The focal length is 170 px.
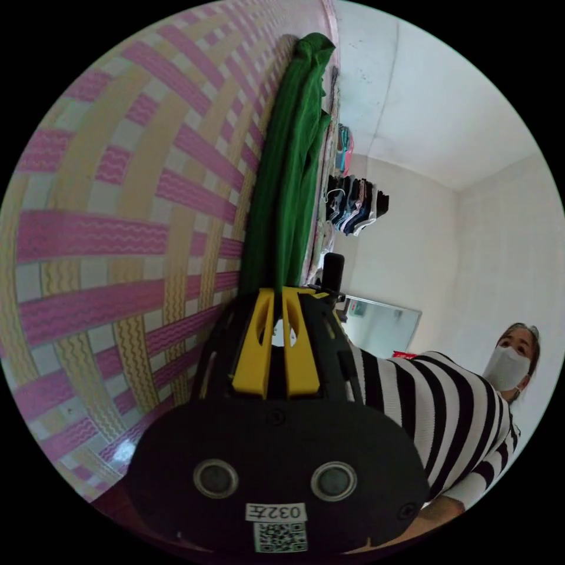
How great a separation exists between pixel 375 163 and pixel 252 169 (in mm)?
2406

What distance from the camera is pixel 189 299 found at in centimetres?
7.6

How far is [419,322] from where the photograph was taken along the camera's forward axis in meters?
1.824

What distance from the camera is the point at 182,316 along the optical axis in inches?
2.84

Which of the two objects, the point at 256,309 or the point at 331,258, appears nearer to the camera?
the point at 256,309

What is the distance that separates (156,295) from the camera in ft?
0.181

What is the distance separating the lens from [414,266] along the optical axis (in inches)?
67.55

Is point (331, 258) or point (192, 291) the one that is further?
point (331, 258)

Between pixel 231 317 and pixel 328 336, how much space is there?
5.5 centimetres

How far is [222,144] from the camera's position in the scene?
0.064 metres

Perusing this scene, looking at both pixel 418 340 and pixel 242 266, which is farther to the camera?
pixel 418 340

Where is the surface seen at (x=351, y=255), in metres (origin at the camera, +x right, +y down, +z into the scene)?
(0.826, -0.410, 1.892)

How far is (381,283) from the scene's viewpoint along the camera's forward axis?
185.2 cm

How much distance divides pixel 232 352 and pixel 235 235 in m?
0.073

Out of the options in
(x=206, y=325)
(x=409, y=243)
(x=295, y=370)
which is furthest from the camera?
(x=409, y=243)

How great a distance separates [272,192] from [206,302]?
0.089m

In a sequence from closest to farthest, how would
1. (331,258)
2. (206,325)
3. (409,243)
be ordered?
(206,325)
(331,258)
(409,243)

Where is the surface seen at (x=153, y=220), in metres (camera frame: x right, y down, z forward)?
(-0.048, -0.025, 0.046)

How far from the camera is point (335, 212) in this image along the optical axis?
32.78 inches

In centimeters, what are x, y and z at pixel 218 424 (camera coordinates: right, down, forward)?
(-2.2, 4.5, 4.2)

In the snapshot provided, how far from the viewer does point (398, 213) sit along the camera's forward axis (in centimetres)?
163.5

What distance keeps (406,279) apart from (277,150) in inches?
90.19

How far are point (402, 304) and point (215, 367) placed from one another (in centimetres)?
238.4
